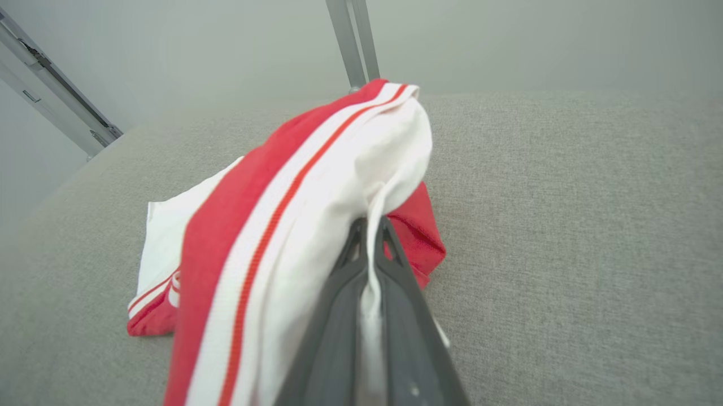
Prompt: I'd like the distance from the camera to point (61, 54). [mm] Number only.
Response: 839

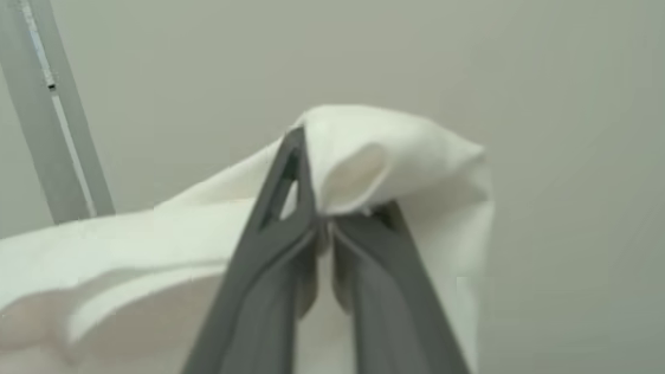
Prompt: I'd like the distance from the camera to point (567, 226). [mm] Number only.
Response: 547

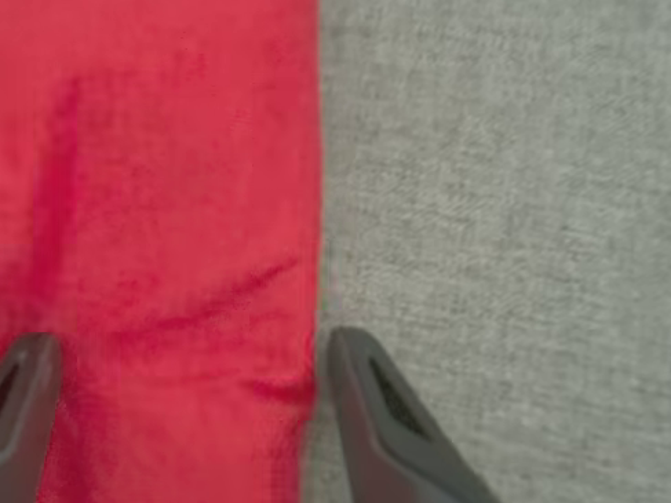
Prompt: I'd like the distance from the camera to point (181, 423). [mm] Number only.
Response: 94

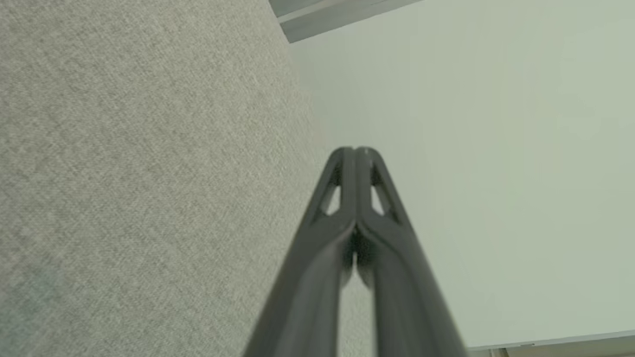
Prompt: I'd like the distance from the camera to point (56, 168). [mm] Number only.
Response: 156

